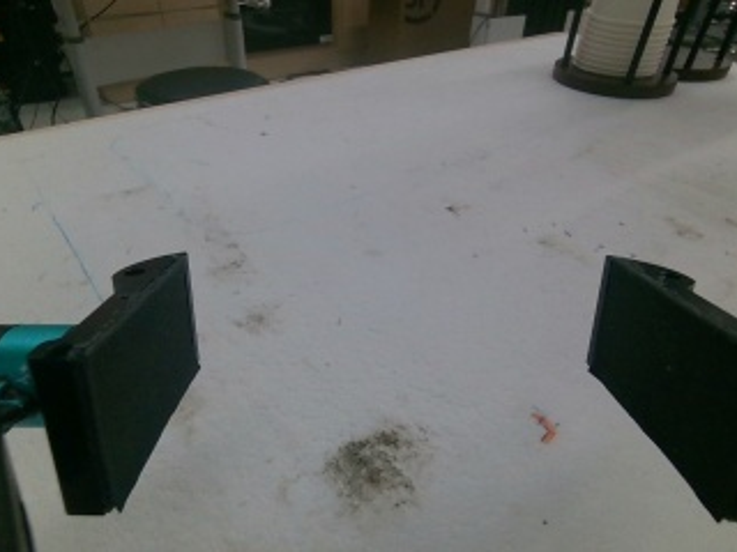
Find the depth of point (666, 215). Report lengths in cm.
27.1 cm.
I wonder if point (613, 242) is further away from the camera than point (606, 113). Write 1 for yes and 0 for no.
0
Guess how far point (19, 284) is from the lens. Report lengths in cm.
20.1 cm.
How far apart are point (606, 113) and point (666, 215) in real space, point to point? Report lengths in cm.
17.0 cm.
how far away is point (328, 353) from the camera in this shot
Report lengths in cm.
17.7 cm.
Let me know the depth of point (378, 129). Report lengths in cm.
35.9 cm.
